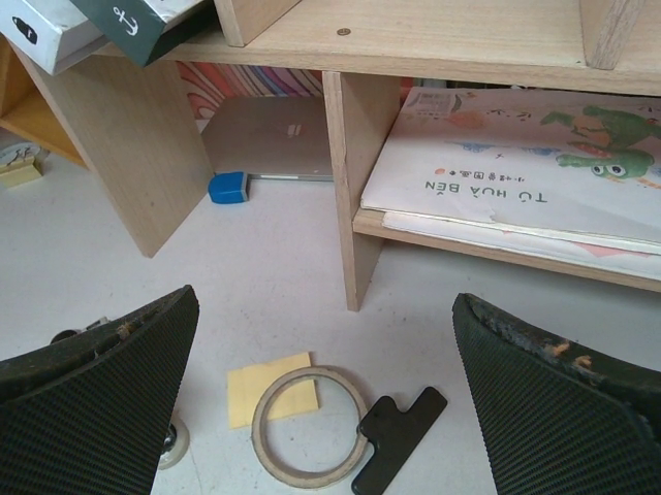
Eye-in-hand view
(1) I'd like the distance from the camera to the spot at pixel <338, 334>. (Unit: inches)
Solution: 15.3 in
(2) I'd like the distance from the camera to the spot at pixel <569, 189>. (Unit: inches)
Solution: 11.4 in
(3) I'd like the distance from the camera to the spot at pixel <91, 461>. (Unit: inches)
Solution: 3.3 in
